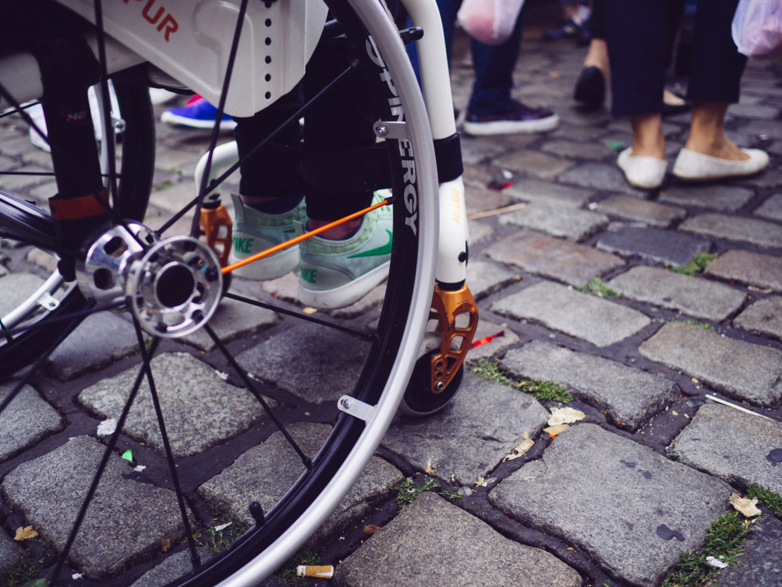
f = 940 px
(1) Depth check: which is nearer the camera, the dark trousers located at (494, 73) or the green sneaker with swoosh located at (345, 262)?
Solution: In this photo, of the dark trousers located at (494, 73) and the green sneaker with swoosh located at (345, 262), the one closer to the camera is the green sneaker with swoosh.
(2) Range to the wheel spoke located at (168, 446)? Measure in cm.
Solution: The z-distance from the camera to the wheel spoke located at (168, 446) is 108.9cm.
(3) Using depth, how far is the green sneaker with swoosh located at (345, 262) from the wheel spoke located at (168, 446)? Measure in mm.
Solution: From the green sneaker with swoosh located at (345, 262) to the wheel spoke located at (168, 446) it is 385mm.
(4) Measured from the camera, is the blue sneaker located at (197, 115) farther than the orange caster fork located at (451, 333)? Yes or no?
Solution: yes
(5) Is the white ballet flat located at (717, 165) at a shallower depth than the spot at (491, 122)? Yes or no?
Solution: yes
